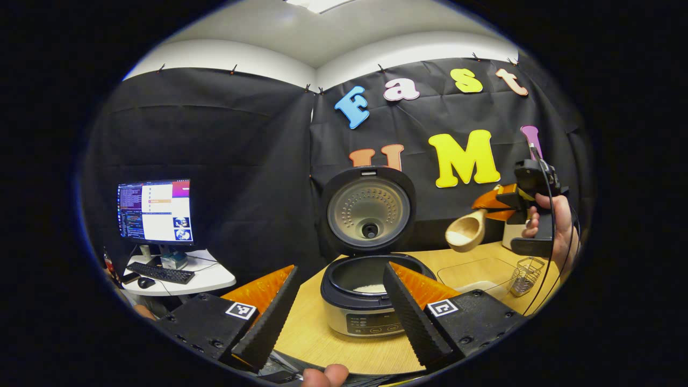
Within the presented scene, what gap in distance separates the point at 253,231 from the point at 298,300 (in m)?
0.54

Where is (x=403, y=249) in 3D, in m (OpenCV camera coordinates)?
(0.308, 0.307, 0.784)

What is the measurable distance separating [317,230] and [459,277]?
2.758ft

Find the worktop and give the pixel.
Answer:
(317, 336)

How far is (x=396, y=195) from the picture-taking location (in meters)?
0.36

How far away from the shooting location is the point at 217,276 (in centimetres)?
41.4

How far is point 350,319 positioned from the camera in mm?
195

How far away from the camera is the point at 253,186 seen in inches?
32.33

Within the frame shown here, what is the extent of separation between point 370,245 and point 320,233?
2.176 feet

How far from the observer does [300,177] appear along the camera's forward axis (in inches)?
40.55

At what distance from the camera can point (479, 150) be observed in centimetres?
56.6

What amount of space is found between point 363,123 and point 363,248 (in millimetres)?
840

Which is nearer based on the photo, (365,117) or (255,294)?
(255,294)

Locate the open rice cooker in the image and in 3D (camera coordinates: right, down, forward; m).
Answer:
[366, 293], at (0.038, 0.176, 0.227)

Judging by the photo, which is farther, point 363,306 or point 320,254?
point 320,254

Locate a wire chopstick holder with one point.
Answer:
(525,270)

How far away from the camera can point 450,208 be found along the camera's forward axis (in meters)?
0.67

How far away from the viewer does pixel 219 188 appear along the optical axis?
0.68m

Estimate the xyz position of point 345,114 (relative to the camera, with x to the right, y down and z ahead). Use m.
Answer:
(0.020, -0.603, 1.005)

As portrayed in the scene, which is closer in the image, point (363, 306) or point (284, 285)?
point (284, 285)

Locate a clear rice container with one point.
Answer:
[473,274]
